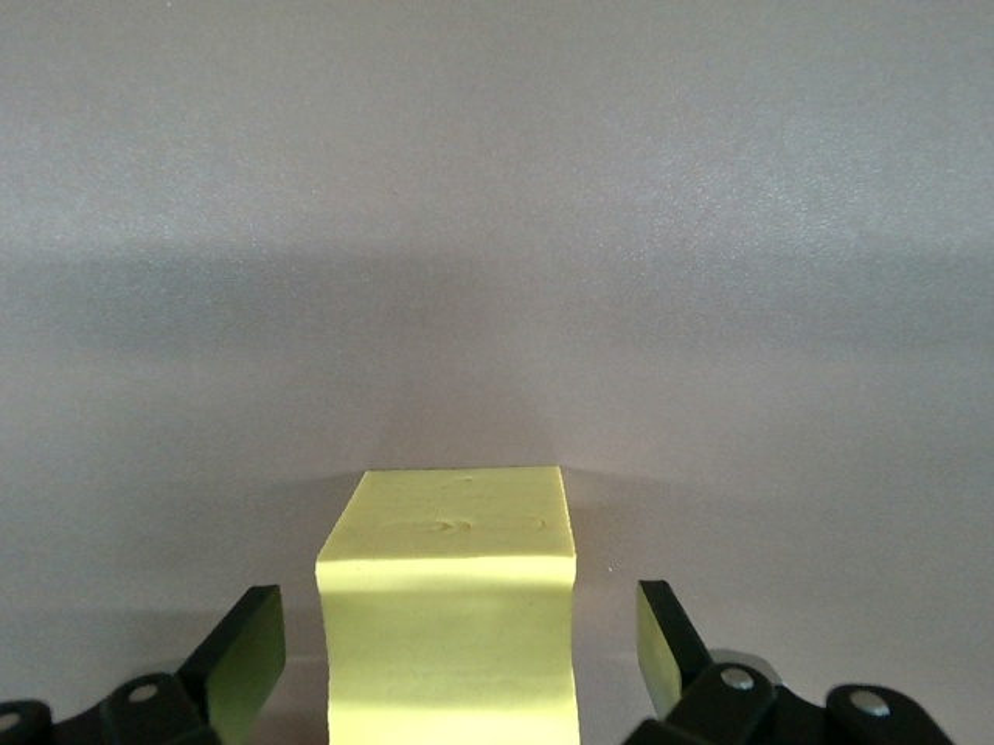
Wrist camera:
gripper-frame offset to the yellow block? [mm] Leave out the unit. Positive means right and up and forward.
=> [-2, 20, -28]
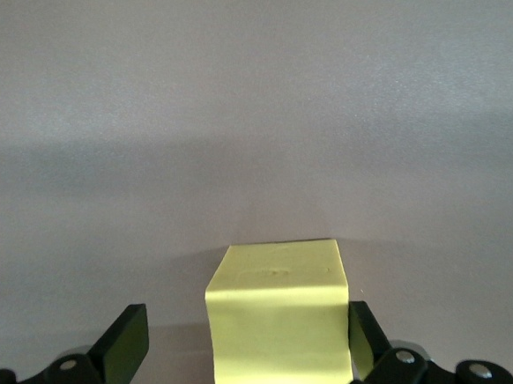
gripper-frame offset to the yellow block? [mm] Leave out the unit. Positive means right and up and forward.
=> [14, 15, -20]
